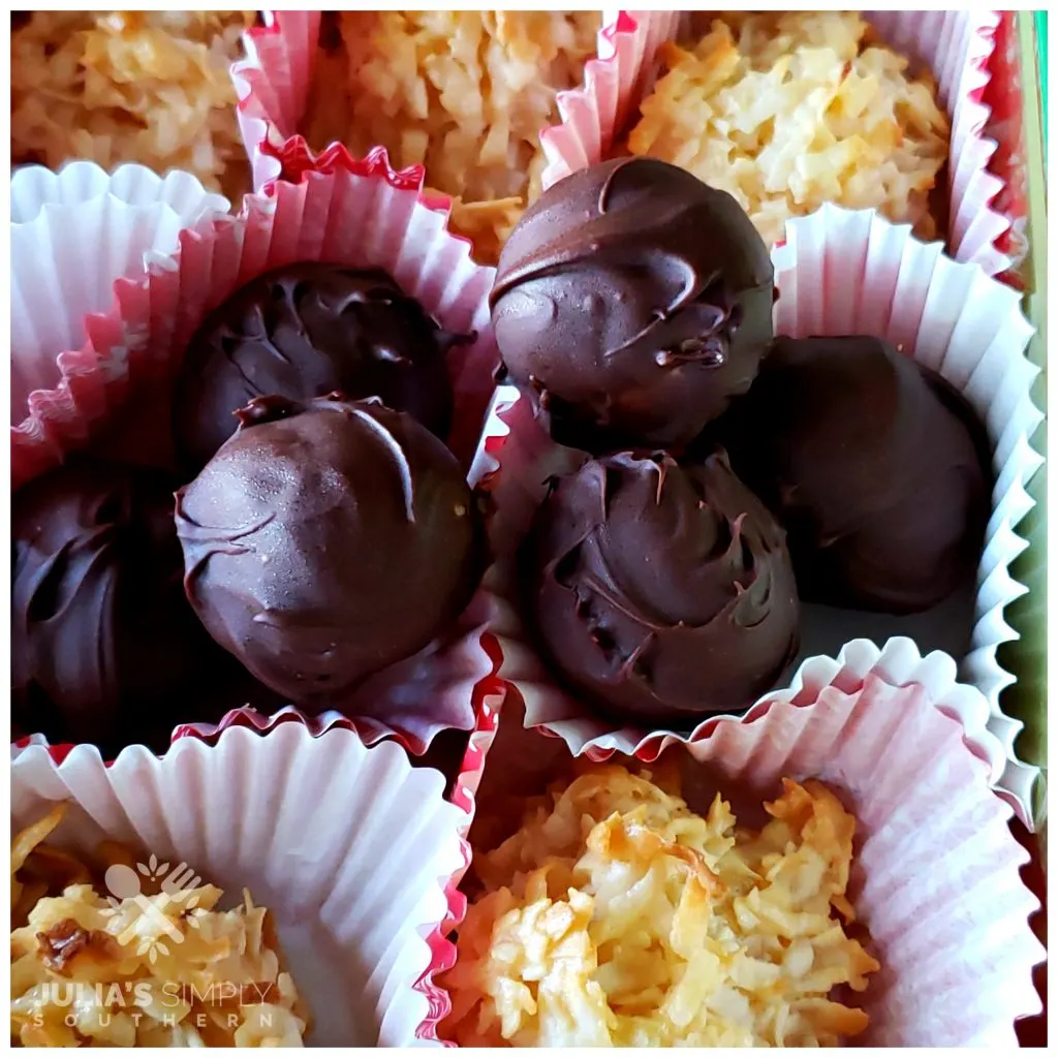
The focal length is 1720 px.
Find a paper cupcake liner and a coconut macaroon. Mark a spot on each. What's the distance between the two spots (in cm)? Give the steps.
Paper cupcake liner: at (939, 338), depth ~ 20.7 cm
Coconut macaroon: at (799, 120), depth ~ 21.1 cm
Difference across the image ~ 3.2 cm
Depth difference = 21.1 - 20.7 = 0.4 cm
Straight-line distance = sqrt(difference across the image**2 + depth difference**2) = sqrt(3.2**2 + 0.4**2) = 3.2 cm
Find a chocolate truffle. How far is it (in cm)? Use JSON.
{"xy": [327, 543], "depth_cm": 16.8}
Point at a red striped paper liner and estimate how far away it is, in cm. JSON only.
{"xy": [220, 268], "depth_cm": 20.3}
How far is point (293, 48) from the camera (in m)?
0.215
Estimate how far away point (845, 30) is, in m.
0.219
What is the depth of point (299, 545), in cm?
16.8
